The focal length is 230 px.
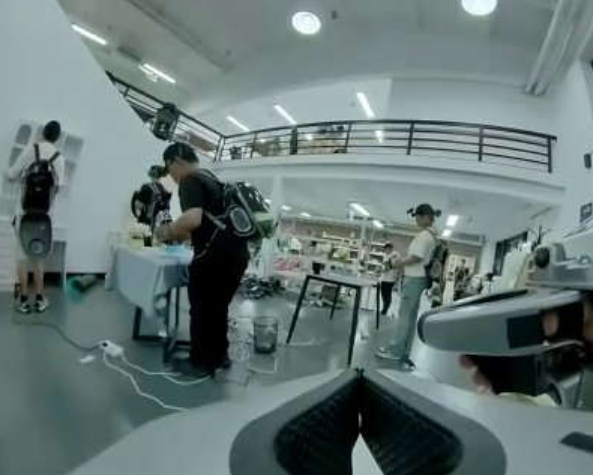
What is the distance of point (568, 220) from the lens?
1997mm

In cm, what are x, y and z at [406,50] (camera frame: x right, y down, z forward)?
(228.1, -453.3, 414.5)

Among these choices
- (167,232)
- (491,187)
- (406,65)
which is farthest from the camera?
(406,65)

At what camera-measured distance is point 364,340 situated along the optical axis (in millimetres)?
2705

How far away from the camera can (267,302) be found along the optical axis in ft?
13.51

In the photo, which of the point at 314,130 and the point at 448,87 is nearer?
the point at 448,87

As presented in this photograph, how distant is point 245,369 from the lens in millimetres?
1779

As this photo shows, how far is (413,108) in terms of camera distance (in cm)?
425.0

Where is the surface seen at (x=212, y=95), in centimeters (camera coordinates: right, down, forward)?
(-336.0, -528.6, 804.6)

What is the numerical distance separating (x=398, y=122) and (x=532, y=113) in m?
2.92

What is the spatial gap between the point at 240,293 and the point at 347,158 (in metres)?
3.48

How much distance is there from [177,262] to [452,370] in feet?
9.31

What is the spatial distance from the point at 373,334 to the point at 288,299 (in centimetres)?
200.7

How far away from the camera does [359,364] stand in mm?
2025

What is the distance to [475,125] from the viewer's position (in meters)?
3.39

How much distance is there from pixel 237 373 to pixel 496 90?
6.47 metres

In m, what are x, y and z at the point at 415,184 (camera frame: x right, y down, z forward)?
(2.222, -1.072, 3.908)

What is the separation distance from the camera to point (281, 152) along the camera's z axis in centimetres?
631.3

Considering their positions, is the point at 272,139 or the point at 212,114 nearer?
the point at 272,139

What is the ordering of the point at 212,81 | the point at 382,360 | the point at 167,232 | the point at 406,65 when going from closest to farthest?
1. the point at 167,232
2. the point at 382,360
3. the point at 406,65
4. the point at 212,81

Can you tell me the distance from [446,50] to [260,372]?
22.164 ft

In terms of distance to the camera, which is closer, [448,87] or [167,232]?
[167,232]

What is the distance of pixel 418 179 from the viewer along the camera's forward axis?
382.2cm
